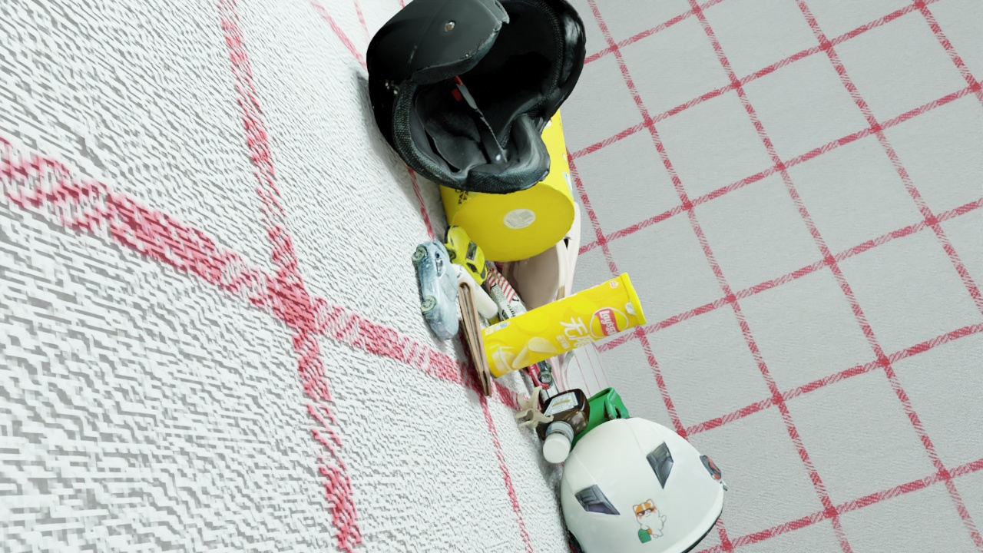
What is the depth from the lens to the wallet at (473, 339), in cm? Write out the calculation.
Opposite edges: (463, 282), (485, 396)
Real size parallel to the image plane ≈ 13.6 cm
Size in the image = √((485 - 463)² + (396 - 282)²) = 116 px
Focal length ≈ 700 px
Distance from the camera = focal length · real size / size in the image = 700 · 13.6 / 116 = 82.1 cm
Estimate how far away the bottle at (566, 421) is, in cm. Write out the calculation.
Opposite edges: (583, 392), (543, 456)
Real size parallel to the image plane ≈ 11.3 cm
Size in the image = √((583 - 543)² + (456 - 392)²) = 75 px
Distance from the camera = focal length · real size / size in the image = 700 · 11.3 / 75 = 105.5 cm
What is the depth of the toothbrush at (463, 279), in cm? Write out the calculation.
Opposite edges: (427, 246), (490, 319)
Real size parallel to the image plane ≈ 12.4 cm
Size in the image = √((490 - 427)² + (319 - 246)²) = 96 px
Distance from the camera = focal length · real size / size in the image = 700 · 12.4 / 96 = 90.4 cm
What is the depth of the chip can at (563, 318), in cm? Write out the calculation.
Opposite edges: (485, 352), (638, 296)
Real size parallel to the image plane ≈ 21.3 cm
Size in the image = √((638 - 485)² + (352 - 296)²) = 163 px
Distance from the camera = focal length · real size / size in the image = 700 · 21.3 / 163 = 91.5 cm
